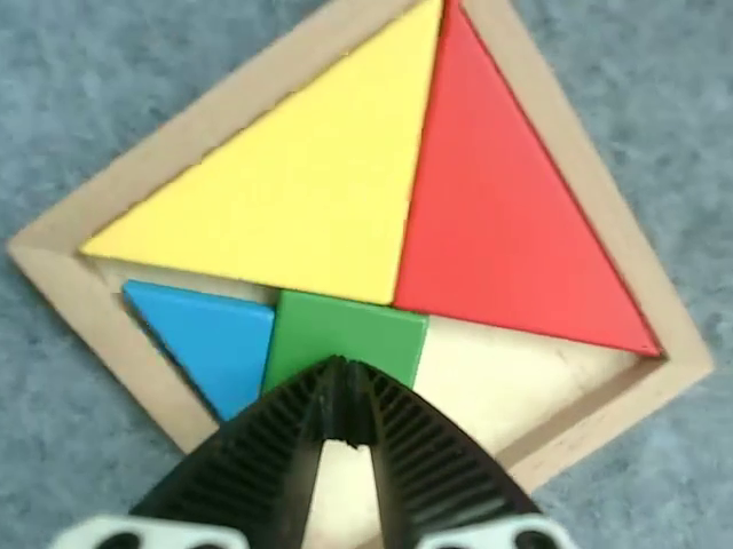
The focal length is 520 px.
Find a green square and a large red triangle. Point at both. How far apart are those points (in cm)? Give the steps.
Green square: pixel (356, 324), depth ≈ 12.1 cm
Large red triangle: pixel (504, 229), depth ≈ 11.8 cm
Gap across the image ≈ 4.0 cm
Depth gap = 12.1 − 11.8 = 0.3 cm
Total distance = √(gap across the image² + depth gap²) = √(4.0² + 0.3²) = 4.0 cm
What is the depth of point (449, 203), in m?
0.116
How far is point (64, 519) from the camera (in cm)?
13.5
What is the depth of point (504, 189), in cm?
11.6
